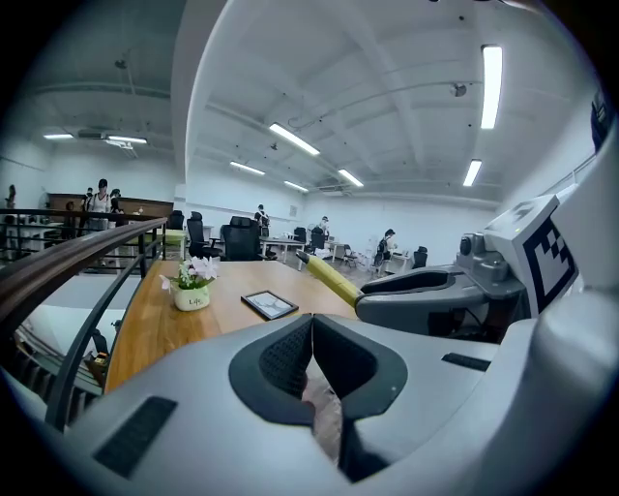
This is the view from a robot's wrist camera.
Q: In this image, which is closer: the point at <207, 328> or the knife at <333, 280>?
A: The knife at <333, 280>.
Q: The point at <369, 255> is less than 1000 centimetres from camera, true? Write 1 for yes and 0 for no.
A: 1
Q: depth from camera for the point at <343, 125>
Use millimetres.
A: 2812 millimetres.
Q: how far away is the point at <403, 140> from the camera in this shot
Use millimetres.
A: 2830 millimetres.
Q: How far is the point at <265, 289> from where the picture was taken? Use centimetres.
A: 72.5 centimetres.
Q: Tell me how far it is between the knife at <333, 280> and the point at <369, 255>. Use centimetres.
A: 554.4 centimetres.
